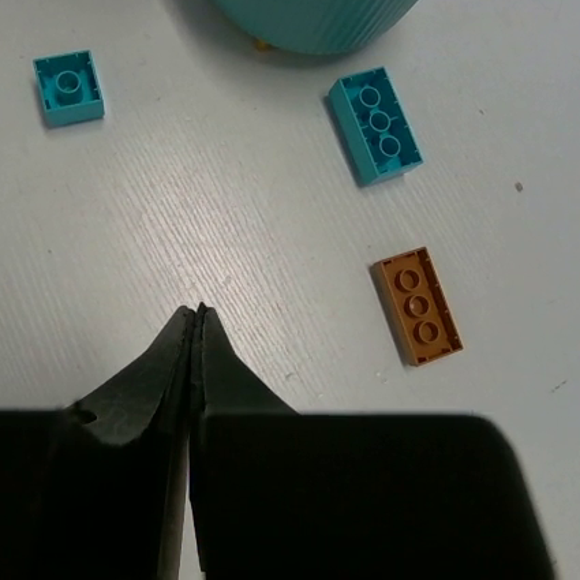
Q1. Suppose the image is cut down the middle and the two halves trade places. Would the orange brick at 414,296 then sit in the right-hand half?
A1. no

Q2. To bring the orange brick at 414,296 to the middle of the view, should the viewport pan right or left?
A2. right

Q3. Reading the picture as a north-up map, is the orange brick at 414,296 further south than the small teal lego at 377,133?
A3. yes

